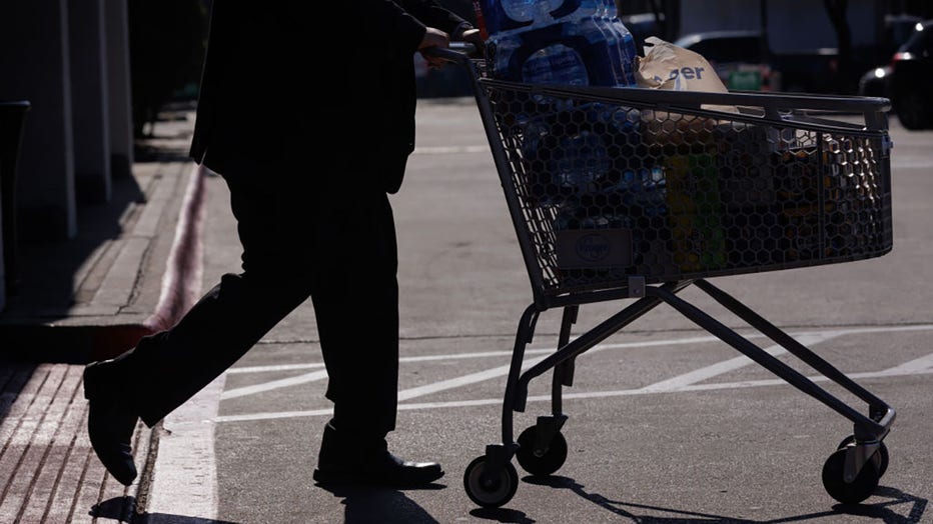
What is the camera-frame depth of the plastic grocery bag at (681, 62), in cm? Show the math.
Edges: (637, 82), (727, 89)
Real size across the view ≈ 26.6 cm
Size in the image = √((727 − 637)² + (89 − 82)²) = 90 px
Focal length ≈ 1580 px
Depth = focal length × real size ÷ size in the image = 1580 × 26.6 ÷ 90 = 467.0 cm
